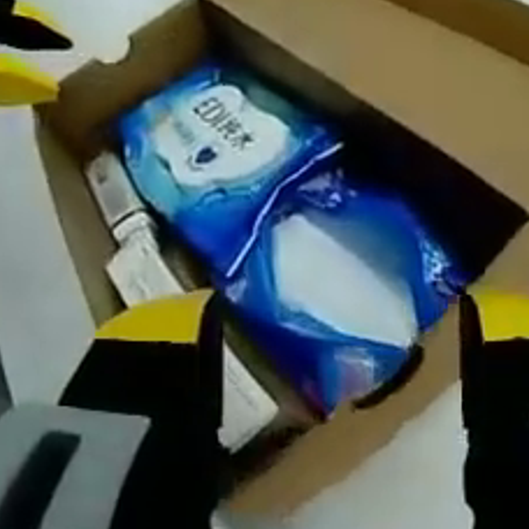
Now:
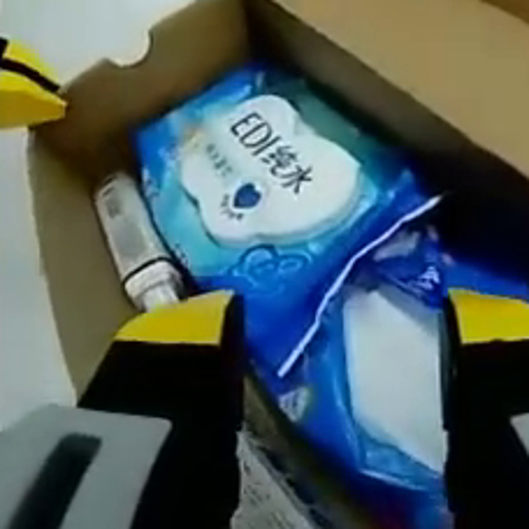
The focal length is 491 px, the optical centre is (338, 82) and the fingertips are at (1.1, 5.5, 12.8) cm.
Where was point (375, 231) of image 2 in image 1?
[295, 169]
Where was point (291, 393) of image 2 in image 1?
[234, 284]
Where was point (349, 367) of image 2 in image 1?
[275, 263]
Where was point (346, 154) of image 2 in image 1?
[279, 121]
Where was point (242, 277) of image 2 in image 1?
[202, 211]
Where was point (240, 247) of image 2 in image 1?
[200, 191]
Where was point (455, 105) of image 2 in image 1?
[366, 84]
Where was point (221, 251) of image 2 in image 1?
[186, 195]
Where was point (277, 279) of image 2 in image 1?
[226, 211]
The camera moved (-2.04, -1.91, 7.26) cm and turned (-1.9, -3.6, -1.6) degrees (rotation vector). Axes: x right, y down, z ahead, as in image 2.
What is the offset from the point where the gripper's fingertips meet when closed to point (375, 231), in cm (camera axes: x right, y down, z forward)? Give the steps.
Match in image 1: (295, 169)
Lens distortion: small
With the camera's turn undone = (295, 169) rotated by (1.9, 3.6, 1.6) degrees = (324, 151)
Disparity in y = 151 - 231 = -80 px
Pixels from centre = 151 - 82 = 69 px
Depth = (focal length * move down - pixels from centre * move ahead) / disparity = (491 * (-1.91) - 69 * 7.26) / (-80) = (-937.81 - 500.94) / (-80) = -1438.75 / (-80) = 18.0 cm
Right of the camera: about 1.4 cm
Down from the camera: about 5.7 cm
Offset = (right, down, depth) - fingertips = (1.4, 5.7, 18.0) - (1.1, 5.5, 12.8) = (0.3, 0.2, 5.2) cm
Is that point where the fingertips would close? no
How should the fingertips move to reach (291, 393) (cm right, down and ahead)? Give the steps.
Match in image 1: (234, 284)
Lens distortion: too large to triangulate
Depth: about 14.1 cm
Right of the camera: about -1.6 cm
Down from the camera: about 10.5 cm
Offset = (right, down, depth) - fingertips = (-1.6, 10.5, 14.1) - (1.1, 5.5, 12.8) = (-2.7, 5.0, 1.3) cm
Is that point where the fingertips would close? no
